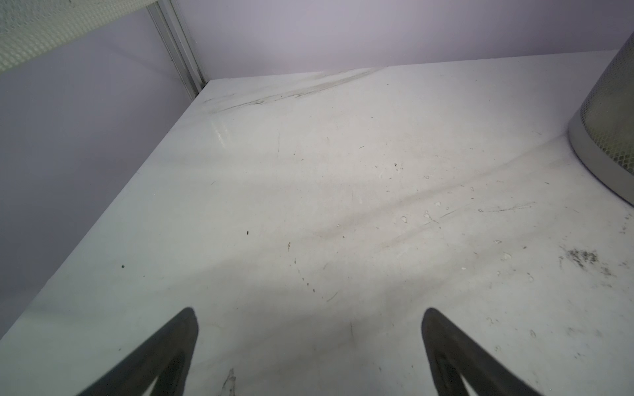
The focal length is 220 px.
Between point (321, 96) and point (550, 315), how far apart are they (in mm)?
307

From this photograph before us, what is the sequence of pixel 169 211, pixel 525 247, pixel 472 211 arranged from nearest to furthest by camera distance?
pixel 525 247 < pixel 472 211 < pixel 169 211

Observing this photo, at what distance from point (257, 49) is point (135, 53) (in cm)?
18.0

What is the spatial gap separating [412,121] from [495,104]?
10.3cm

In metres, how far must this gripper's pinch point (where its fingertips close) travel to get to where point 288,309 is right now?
0.065

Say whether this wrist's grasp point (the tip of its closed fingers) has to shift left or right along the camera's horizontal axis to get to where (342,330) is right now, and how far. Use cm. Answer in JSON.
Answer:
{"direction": "right", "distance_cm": 2.1}

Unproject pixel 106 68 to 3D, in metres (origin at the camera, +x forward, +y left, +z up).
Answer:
(0.271, 0.249, 0.144)

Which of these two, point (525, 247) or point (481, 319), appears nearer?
point (481, 319)

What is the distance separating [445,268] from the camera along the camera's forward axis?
6.18 inches

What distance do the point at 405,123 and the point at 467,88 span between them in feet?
0.371

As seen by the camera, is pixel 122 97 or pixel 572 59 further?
pixel 572 59

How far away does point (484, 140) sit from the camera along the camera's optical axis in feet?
0.759

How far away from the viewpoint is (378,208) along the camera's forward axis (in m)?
0.195

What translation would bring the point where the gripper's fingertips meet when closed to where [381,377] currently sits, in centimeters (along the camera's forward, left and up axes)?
(3.1, -4.0, -4.5)

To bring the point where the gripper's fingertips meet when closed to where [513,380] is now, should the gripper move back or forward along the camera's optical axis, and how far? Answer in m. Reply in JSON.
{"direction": "back", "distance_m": 0.034}

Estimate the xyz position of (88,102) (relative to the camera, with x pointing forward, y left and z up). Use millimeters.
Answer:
(246, 247, 95)

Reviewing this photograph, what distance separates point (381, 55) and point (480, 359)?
41.4 cm

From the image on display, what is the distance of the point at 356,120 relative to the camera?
279 millimetres

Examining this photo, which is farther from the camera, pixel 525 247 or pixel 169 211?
pixel 169 211

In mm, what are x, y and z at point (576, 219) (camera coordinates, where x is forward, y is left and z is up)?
(167, -199, -18)

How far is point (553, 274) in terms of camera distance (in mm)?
146

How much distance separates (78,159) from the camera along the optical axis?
232mm

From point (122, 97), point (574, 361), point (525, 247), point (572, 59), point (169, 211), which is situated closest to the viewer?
point (574, 361)

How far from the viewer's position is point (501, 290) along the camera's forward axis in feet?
0.473

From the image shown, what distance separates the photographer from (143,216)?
22.2 centimetres

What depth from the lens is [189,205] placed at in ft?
0.736

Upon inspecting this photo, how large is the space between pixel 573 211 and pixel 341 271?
18.5 cm
